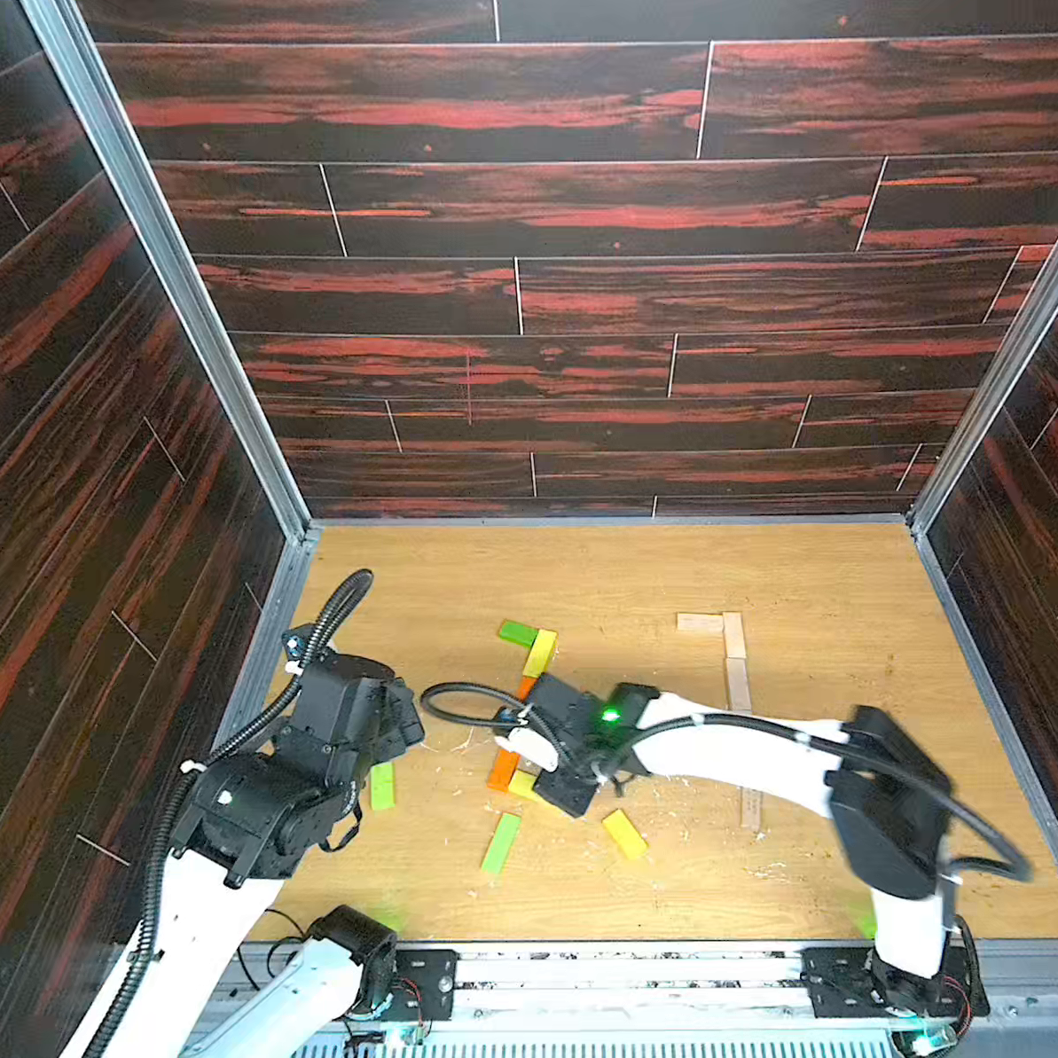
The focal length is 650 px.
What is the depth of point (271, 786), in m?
0.44
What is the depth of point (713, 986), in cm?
75.8
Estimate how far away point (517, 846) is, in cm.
85.3
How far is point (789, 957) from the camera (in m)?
0.78
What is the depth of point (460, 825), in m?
0.87
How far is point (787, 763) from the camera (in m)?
0.50
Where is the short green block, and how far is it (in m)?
(513, 631), 1.068 m
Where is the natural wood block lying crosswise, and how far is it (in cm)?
(686, 623), 106.3 cm
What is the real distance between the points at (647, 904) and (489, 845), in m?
0.21
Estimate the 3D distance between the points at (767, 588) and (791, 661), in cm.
15.2
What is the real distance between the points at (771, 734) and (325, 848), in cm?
37.9
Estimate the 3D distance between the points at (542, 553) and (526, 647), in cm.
21.7
